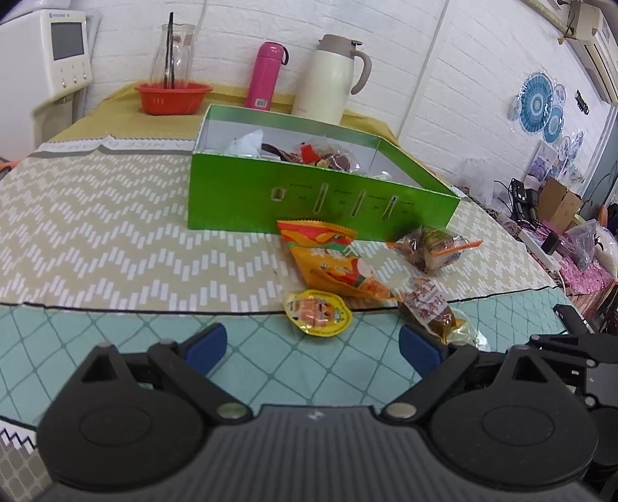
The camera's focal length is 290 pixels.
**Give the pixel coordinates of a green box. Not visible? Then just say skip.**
(309, 197)

